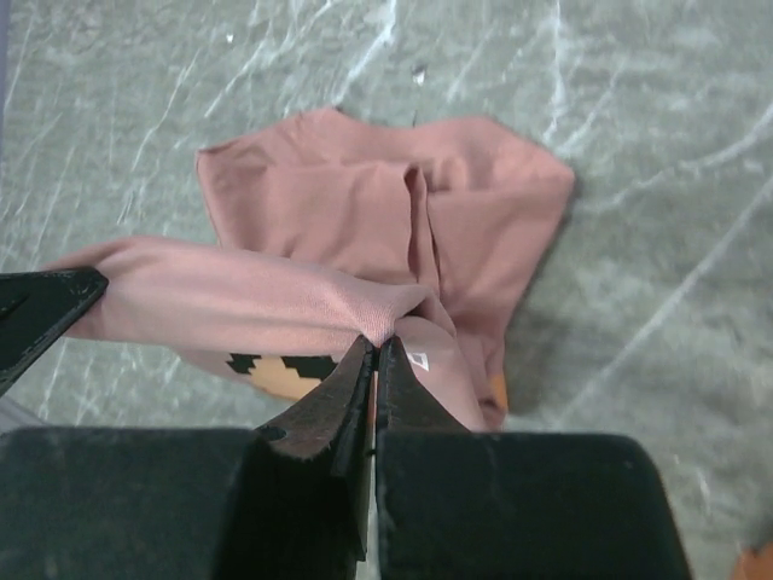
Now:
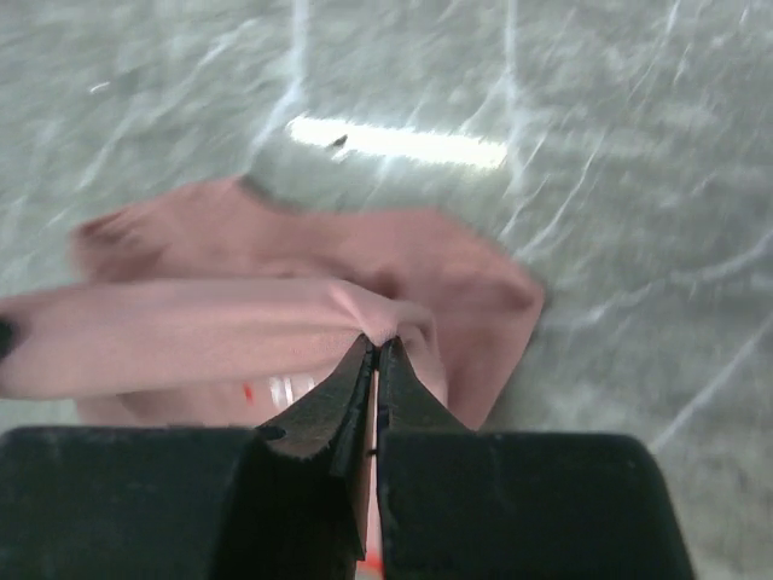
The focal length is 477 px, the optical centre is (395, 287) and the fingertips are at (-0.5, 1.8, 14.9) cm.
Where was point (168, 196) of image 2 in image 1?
[272, 127]
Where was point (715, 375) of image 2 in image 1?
[714, 246]
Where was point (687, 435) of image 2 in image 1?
[692, 300]
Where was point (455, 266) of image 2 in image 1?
[502, 167]
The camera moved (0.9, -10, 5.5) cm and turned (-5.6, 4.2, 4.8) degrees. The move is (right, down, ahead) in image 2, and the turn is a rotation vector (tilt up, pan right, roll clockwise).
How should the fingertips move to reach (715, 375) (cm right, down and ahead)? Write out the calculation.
Match in image 1: (714, 246)
Lens distortion: small
Corrected for the turn = (714, 246) rotated by (5.6, -4.2, -4.8) degrees = (664, 177)
Disparity in y = 177 − 375 = -198 px
Pixels from centre = 177 − 287 = -110 px
Depth = (focal length × move down − pixels from centre × move ahead) ÷ disparity = (477 × (-10) − (-110) × 5.5) ÷ (-198) = (-4770 − (-605)) ÷ (-198) = -4165 ÷ (-198) = 21.0 cm
Right of the camera ≈ 14.3 cm
Down from the camera ≈ 3.9 cm
From the fingertips = (right, down, depth) − fingertips = (14.3, 3.9, 21.0) − (-0.5, 1.8, 14.9) = (14.8, 2.1, 6.1) cm
If I closed now, would that point be between the fingertips? no
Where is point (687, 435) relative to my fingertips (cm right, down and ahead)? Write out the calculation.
Match in image 1: (692, 300)
Lens distortion: small
Corrected for the turn = (692, 300) rotated by (5.6, -4.2, -4.8) degrees = (645, 231)
Disparity in y = 231 − 435 = -204 px
Pixels from centre = 231 − 287 = -56 px
Depth = (focal length × move down − pixels from centre × move ahead) ÷ disparity = (477 × (-10) − (-56) × 5.5) ÷ (-204) = (-4770 − (-308)) ÷ (-204) = -4462 ÷ (-204) = 21.9 cm
Right of the camera ≈ 13.6 cm
Down from the camera ≈ 6.9 cm
From the fingertips = (right, down, depth) − fingertips = (13.6, 6.9, 21.9) − (-0.5, 1.8, 14.9) = (14.1, 5.1, 7.0) cm
If I closed now, would that point be between the fingertips? no
